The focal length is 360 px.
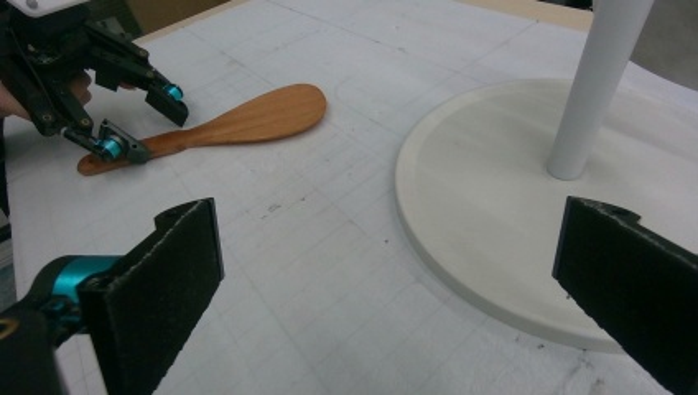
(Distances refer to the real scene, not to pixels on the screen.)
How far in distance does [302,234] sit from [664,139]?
0.769 feet

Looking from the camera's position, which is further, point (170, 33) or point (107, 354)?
point (170, 33)

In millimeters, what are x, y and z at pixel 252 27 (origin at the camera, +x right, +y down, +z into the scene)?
(-131, -231, 485)

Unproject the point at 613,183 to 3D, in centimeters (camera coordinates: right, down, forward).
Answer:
(15.2, -0.8, 20.5)

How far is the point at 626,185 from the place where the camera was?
0.664 feet

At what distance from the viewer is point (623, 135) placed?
0.23 metres

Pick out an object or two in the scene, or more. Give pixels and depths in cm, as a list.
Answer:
- spatula (249, 120): 31.4 cm

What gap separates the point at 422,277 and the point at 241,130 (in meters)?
0.20

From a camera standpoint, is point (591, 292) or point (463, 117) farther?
point (463, 117)

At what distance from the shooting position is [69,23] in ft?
0.90

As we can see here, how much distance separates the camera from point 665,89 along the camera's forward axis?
0.882ft

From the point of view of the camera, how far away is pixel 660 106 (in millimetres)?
241

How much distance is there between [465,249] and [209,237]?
0.14 m

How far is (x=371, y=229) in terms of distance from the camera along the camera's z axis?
0.22m

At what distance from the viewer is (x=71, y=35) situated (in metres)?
0.28

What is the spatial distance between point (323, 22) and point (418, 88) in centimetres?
20.8

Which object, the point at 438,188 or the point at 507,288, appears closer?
the point at 507,288

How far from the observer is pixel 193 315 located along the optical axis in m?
0.08
